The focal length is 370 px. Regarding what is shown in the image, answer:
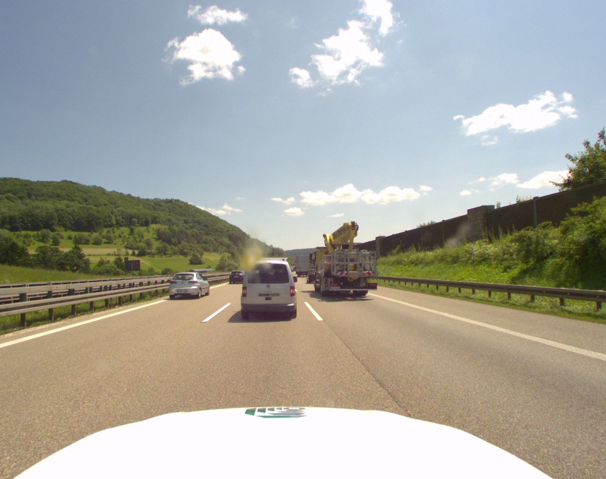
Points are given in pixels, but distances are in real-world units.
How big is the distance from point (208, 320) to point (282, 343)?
4.26 m

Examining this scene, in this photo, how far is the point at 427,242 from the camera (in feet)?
134

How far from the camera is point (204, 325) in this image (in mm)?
9797

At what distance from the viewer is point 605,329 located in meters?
8.93

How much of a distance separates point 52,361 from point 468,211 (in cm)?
3188

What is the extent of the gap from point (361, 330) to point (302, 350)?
8.50 feet

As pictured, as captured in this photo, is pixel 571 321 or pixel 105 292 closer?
pixel 571 321

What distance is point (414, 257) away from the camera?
37.9 metres

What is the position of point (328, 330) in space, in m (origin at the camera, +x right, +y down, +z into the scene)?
(0.57, 2.20, 8.94)

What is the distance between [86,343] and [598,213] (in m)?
18.8

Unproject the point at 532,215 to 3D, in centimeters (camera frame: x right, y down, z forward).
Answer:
(1451, -144, 2529)

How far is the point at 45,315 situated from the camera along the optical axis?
37.2 feet

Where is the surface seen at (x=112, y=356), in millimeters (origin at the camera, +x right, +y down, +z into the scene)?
(-3432, 2060, 6179)

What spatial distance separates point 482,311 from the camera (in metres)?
12.5

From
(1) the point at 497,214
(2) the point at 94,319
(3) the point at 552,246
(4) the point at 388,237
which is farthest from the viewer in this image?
(4) the point at 388,237

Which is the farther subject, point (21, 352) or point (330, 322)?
point (330, 322)

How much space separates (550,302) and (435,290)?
819 centimetres

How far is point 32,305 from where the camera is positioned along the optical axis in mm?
9881

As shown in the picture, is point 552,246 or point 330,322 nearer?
point 330,322

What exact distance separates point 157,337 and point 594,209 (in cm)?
1702

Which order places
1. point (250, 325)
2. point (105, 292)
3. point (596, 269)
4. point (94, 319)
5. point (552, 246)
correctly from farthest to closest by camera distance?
point (552, 246) → point (105, 292) → point (596, 269) → point (94, 319) → point (250, 325)

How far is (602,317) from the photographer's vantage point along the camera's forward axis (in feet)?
33.7

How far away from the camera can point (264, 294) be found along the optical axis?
10.7 meters
